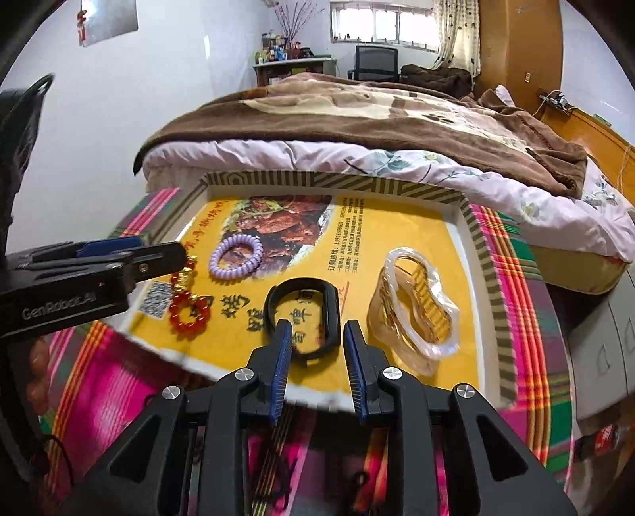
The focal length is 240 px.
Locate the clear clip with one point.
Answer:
[415, 310]

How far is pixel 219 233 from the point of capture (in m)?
0.252

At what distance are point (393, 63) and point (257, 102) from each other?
199.1 cm

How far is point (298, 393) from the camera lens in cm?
14.4

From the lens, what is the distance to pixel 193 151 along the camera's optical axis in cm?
56.2

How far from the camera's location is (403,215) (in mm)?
257

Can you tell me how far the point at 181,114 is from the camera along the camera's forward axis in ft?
4.143

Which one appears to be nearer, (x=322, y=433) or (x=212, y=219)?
(x=322, y=433)

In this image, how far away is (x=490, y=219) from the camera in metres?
0.256

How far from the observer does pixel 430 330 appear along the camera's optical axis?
5.94 inches

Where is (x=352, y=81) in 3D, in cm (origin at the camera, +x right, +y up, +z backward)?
(26.7, 132.4, -137.5)

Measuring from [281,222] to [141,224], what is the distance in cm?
22.3

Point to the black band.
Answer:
(304, 314)

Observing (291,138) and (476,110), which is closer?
(291,138)

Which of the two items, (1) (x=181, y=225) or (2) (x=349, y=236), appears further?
(1) (x=181, y=225)

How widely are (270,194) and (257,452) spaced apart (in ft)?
0.903

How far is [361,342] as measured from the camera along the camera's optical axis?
0.326 feet

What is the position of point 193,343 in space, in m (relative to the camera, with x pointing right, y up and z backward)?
(-0.096, -0.060, -0.168)

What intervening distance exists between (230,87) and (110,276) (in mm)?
2303
